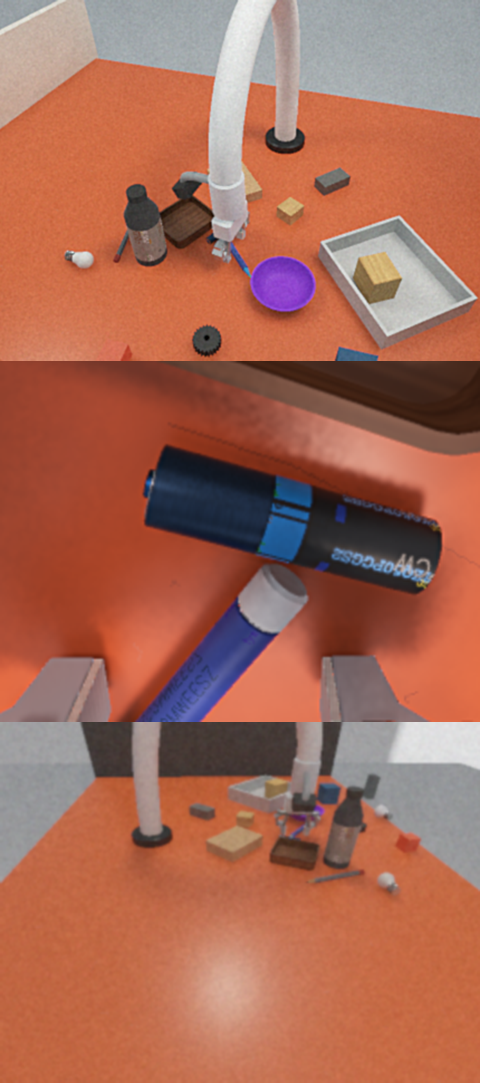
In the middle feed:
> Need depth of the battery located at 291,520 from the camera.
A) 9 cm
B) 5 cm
A
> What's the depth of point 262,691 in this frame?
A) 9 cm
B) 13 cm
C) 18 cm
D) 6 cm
B
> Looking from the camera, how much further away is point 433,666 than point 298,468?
2 cm
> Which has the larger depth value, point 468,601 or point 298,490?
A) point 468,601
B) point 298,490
A
